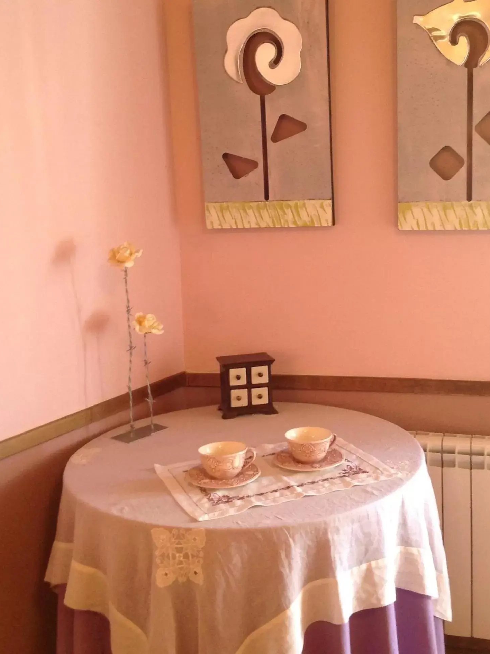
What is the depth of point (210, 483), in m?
1.391
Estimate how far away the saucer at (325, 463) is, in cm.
147.8
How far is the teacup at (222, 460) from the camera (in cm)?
138.0
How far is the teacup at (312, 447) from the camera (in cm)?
146.2
